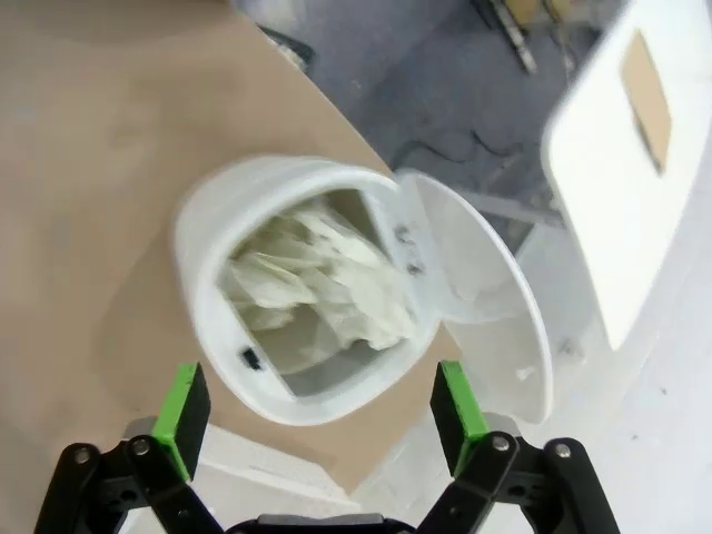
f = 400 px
camera range to the paper at (x=324, y=284): 215 millimetres.
camera range to the white bin at (x=206, y=238): 177 millimetres.
camera range to pixel (x=266, y=161): 257 millimetres.
camera range to pixel (x=528, y=66): 1545 millimetres.
camera range to pixel (x=204, y=50): 240 millimetres.
camera range to pixel (x=514, y=214): 852 millimetres.
